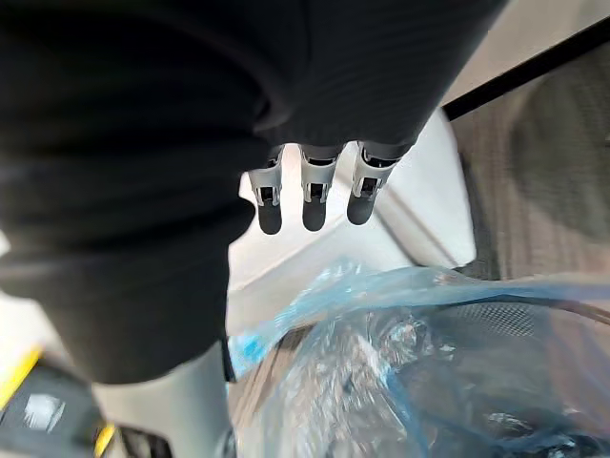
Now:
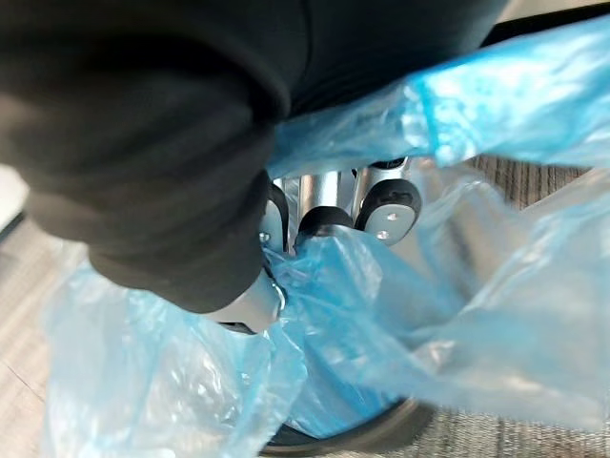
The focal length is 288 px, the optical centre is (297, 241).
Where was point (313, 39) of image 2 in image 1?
on the gripper
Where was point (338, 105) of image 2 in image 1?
moved
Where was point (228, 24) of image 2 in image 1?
on the gripper
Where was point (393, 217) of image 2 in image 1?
moved
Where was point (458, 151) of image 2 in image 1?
moved
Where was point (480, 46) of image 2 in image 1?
on the gripper
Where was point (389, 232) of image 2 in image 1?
moved
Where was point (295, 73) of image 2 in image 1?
on the gripper
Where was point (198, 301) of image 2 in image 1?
on the gripper
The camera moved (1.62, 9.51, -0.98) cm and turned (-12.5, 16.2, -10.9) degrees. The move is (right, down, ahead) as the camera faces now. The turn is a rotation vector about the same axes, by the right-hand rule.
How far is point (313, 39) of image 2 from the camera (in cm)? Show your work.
Same point in image 1: it moves with the camera, so can't triangulate
Estimated depth ≈ 5.7 cm
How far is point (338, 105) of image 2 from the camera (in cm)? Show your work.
Same point in image 1: it moved, so can't triangulate
Estimated depth ≈ 7.7 cm
